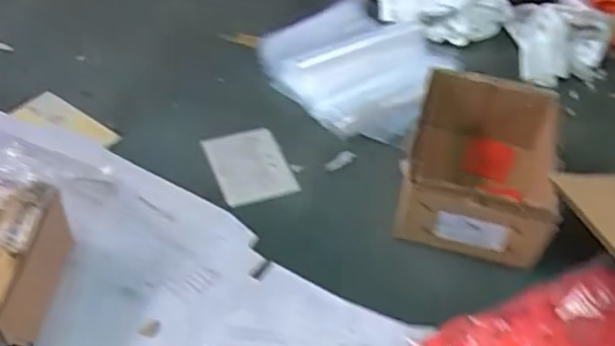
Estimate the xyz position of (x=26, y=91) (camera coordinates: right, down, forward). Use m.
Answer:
(-0.352, -0.102, 0.813)

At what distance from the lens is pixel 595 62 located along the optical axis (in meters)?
0.926

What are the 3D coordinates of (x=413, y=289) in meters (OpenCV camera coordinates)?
(0.114, 0.126, 0.701)

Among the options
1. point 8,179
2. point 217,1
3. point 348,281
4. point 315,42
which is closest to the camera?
point 8,179

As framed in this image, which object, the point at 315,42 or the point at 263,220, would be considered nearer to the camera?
the point at 263,220

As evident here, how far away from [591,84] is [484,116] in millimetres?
232

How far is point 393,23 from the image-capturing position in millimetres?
936

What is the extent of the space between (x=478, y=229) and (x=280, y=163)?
24.2 centimetres

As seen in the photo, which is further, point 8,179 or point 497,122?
point 497,122

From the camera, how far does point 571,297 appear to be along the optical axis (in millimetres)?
580

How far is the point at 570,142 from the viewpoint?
34.27 inches

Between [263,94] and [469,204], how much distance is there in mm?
321

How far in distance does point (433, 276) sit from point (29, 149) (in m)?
0.427

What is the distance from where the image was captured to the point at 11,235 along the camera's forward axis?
57.0cm

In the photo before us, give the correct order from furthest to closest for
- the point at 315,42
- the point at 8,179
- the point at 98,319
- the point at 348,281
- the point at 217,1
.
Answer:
the point at 217,1 → the point at 315,42 → the point at 348,281 → the point at 98,319 → the point at 8,179

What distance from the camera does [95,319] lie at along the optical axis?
65.1 cm

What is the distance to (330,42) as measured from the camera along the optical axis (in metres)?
0.907

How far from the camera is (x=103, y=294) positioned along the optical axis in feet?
2.155

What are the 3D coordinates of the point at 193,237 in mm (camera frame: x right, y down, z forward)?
(-120, 67, 682)

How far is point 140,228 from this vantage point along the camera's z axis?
26.88 inches

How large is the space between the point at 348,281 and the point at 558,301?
0.224 m

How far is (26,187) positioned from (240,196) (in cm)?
23.9

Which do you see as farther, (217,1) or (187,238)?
(217,1)
